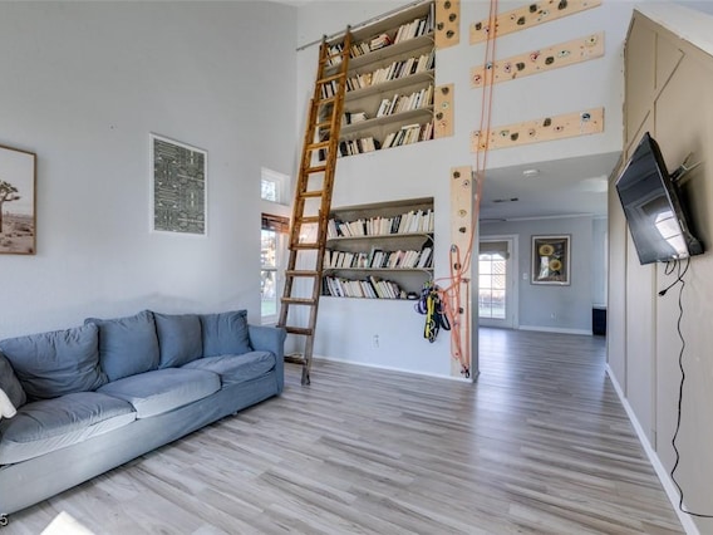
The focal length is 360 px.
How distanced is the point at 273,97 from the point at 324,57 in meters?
0.86

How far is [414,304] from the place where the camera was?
13.8 feet

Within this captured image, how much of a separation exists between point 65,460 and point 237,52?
4209mm

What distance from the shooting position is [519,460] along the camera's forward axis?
91.8 inches

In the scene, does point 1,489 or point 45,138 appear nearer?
point 1,489

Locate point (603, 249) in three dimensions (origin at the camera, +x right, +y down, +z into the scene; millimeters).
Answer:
(4843, -360, 7297)

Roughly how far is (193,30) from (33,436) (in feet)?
12.3

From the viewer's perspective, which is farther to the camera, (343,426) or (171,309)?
(171,309)

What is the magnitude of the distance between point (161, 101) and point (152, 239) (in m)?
1.31

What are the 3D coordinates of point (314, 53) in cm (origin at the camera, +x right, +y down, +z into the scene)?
(-60, -299, 495)

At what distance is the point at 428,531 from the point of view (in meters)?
1.68

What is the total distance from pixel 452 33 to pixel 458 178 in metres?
1.60

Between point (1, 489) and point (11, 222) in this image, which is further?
point (11, 222)

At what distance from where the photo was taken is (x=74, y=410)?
1.91 metres

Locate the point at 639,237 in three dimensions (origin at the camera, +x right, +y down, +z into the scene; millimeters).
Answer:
(1621, -170, 2138)

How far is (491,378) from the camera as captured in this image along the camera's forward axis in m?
4.10

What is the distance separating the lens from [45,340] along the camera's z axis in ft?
7.34

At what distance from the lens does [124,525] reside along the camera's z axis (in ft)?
5.36

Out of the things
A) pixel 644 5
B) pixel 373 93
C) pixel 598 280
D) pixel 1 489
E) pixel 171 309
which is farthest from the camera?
pixel 598 280

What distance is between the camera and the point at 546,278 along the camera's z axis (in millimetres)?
7376

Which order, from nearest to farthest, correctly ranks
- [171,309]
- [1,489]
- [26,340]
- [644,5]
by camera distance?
[1,489] < [26,340] < [644,5] < [171,309]

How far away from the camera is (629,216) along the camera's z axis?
2.21m

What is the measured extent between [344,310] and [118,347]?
2649 millimetres
